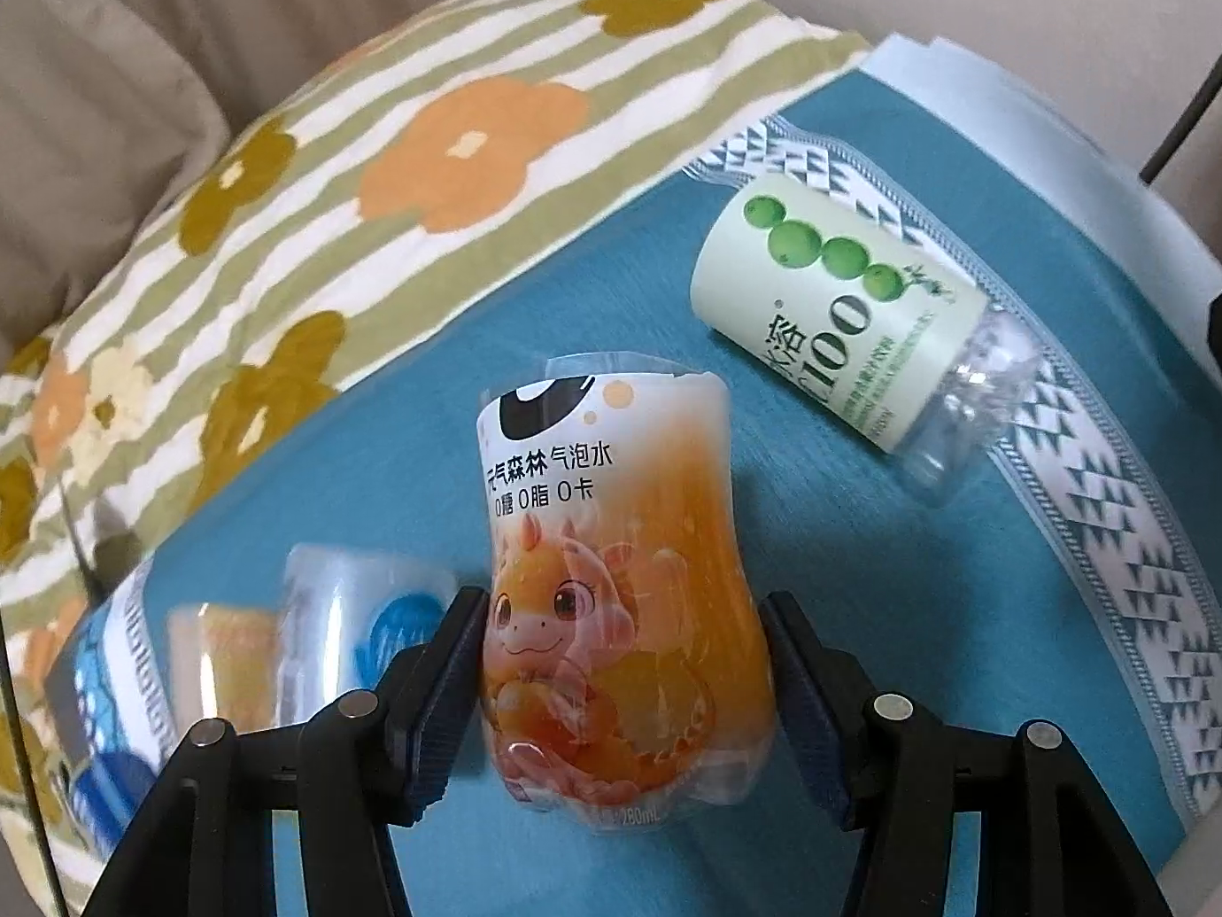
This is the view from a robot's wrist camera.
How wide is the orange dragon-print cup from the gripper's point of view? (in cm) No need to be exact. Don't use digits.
five centimetres
